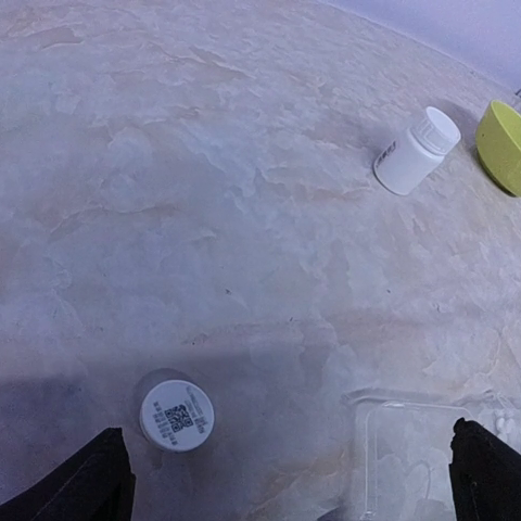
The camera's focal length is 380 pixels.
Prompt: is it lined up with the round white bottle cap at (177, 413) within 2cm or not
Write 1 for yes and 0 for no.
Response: 0

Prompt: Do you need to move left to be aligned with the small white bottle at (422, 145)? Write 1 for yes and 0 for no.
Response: 0

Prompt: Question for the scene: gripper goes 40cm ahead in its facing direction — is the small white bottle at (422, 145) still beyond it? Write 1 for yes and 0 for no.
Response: 0

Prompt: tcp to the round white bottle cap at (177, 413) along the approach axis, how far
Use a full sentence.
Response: In the pointing direction, the distance still to close between the jaws and the round white bottle cap at (177, 413) is 0.023m.

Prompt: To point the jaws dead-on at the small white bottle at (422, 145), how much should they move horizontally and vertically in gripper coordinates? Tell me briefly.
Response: It's 0.083m right and 0.054m up.

